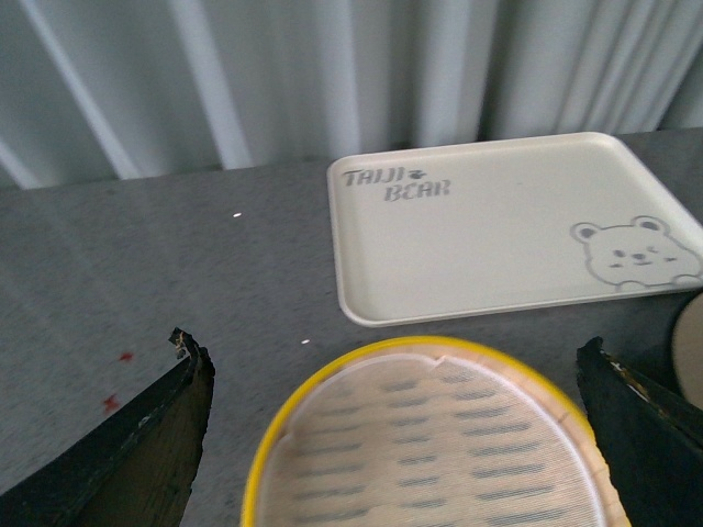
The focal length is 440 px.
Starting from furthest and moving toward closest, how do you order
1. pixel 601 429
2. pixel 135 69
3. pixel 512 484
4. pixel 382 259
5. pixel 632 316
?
pixel 135 69 → pixel 382 259 → pixel 632 316 → pixel 512 484 → pixel 601 429

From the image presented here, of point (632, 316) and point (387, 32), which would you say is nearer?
point (632, 316)

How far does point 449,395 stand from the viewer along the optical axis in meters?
0.330

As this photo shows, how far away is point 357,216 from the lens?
1.757 feet

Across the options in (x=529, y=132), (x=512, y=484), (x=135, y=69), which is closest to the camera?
(x=512, y=484)

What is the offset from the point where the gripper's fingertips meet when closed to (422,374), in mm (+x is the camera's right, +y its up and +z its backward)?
(46, -59, -235)

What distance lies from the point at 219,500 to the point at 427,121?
19.83 inches

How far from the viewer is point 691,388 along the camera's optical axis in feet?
0.996

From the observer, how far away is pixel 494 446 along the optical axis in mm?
303

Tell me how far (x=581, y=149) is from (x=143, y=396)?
651 millimetres

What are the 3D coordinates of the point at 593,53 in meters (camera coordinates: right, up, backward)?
(0.291, 0.261, -0.522)

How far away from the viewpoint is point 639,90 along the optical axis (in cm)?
56.8

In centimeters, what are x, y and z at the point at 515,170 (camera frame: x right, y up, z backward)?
(21.8, 13.2, -57.9)

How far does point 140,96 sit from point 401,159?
34.5cm

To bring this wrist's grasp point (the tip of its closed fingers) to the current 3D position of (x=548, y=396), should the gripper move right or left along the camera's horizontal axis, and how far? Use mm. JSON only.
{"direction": "right", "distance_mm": 121}

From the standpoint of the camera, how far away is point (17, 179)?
0.598 meters

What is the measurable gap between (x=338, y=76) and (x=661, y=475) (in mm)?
534

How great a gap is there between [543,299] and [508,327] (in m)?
0.050

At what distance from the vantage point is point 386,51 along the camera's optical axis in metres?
0.524

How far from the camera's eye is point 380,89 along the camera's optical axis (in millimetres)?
558

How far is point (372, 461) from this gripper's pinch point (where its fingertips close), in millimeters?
227

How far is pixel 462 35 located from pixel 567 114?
0.658ft

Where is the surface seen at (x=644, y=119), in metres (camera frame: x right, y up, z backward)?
(0.405, 0.209, -0.600)

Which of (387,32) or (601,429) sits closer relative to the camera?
(601,429)

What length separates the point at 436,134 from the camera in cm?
60.4

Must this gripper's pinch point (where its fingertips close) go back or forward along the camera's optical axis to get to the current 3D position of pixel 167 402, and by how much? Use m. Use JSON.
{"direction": "back", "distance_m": 0.024}

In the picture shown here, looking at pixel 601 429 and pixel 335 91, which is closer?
pixel 601 429
